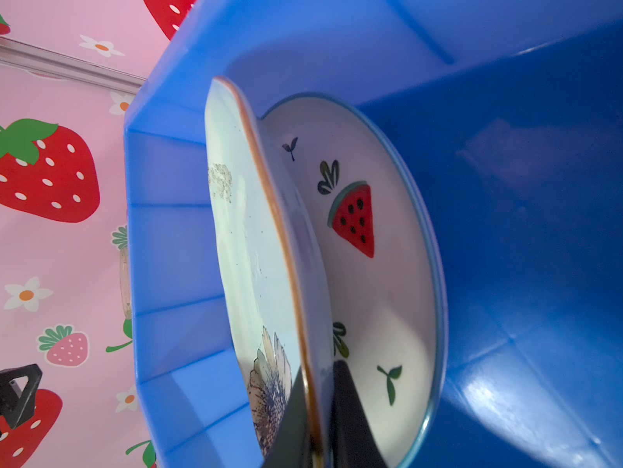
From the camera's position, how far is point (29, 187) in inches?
20.57

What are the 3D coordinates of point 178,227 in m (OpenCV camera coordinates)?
(-0.132, -0.007, 0.271)

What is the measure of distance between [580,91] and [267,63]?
0.122 m

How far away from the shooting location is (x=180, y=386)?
255mm

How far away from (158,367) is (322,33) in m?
0.302

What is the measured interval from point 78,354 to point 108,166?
38.4cm

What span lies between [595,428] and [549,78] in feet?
0.391

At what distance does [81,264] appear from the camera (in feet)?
1.916

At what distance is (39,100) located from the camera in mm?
519

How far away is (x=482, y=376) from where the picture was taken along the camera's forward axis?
0.116 m

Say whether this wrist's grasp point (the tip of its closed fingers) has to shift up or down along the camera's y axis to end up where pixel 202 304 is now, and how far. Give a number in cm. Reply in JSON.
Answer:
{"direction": "down", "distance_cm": 2.2}

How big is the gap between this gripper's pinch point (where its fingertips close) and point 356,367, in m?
0.047

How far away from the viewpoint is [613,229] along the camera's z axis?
0.083 m

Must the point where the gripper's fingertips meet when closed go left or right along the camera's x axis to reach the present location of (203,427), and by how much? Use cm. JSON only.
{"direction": "left", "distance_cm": 8.5}

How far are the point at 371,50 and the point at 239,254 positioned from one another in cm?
16.6

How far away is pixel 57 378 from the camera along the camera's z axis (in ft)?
1.892

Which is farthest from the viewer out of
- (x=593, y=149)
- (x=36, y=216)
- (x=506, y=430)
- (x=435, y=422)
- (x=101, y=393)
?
(x=101, y=393)

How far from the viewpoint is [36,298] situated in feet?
1.786

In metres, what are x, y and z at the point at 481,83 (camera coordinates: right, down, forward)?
(0.074, -0.061, 0.108)

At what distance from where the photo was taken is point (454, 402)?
4.96 inches

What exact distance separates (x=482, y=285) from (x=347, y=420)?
85 mm

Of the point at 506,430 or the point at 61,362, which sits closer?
the point at 506,430

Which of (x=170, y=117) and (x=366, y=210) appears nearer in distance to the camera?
(x=366, y=210)

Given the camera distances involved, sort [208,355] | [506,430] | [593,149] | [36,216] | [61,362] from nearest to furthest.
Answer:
[593,149], [506,430], [208,355], [36,216], [61,362]

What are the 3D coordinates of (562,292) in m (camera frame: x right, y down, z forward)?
(0.094, 0.020, 0.094)

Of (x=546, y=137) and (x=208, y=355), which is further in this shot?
(x=208, y=355)

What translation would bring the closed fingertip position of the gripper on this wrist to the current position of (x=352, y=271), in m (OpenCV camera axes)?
(0.018, -0.031, 0.040)
